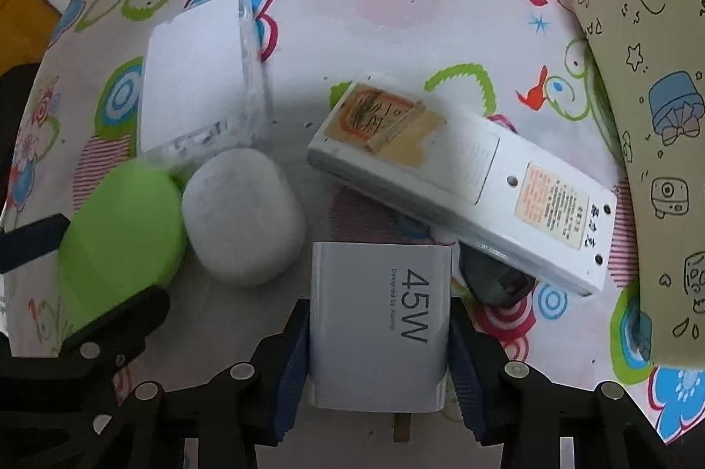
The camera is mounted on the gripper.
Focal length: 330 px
**The small white box at (380, 306) less wide than 8 cm? Write 1 for yes and 0 for no.**
1

**Measure how far the long white remote at (427, 158) and the small white box at (380, 306) are from each other. Give it in centimeters. Tell me briefly.**
It's about 5.2 cm.

**I'd like the distance from the camera to the long white remote at (427, 158). Give it in centimeters. Tell me briefly.**
11.1 cm or so.

